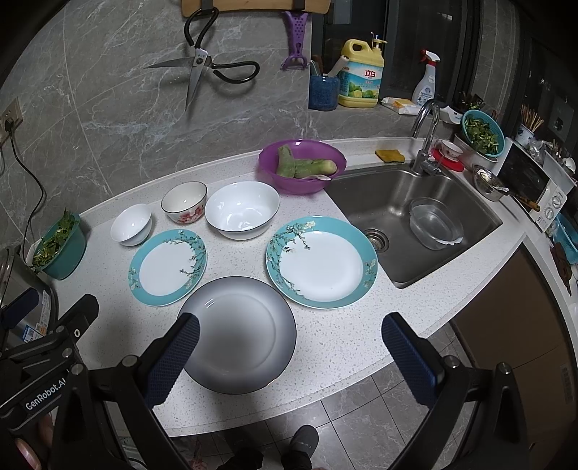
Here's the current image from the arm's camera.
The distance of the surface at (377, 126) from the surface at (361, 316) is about 29in.
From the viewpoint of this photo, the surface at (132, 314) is 14in away.
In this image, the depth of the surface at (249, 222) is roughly 21in.
